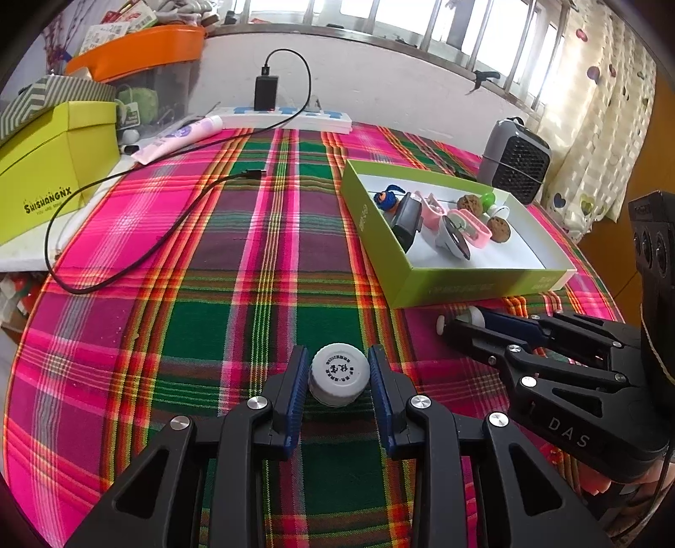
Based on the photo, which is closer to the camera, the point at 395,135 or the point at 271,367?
the point at 271,367

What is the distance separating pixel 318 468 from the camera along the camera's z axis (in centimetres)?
9.5

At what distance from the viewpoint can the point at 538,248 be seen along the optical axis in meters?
0.250

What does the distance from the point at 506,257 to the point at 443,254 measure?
0.299ft

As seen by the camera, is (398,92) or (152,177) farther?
(398,92)

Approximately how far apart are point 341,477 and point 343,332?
79 millimetres

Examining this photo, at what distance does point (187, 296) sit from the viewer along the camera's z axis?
0.456 feet

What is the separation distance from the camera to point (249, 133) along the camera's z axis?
33.5 centimetres

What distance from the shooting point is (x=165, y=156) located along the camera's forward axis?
253mm

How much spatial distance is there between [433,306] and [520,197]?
0.306m

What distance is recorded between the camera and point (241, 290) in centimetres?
15.0

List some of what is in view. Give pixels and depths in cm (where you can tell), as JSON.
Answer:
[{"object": "black cable", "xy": [164, 240]}, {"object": "white bottle cap", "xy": [338, 375], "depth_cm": 10.8}, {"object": "yellow-green box", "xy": [51, 169]}, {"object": "power strip", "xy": [320, 123], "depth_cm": 37.0}]

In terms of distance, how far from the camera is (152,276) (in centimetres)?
14.2

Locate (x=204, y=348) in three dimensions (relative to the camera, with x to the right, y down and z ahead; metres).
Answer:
(-0.070, 0.033, 0.122)

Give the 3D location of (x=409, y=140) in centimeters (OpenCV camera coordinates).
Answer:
(14.8, -30.2, 46.0)

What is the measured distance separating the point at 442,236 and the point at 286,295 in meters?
0.129

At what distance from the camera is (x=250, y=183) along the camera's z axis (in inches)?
9.13

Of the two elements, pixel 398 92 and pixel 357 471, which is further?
pixel 398 92
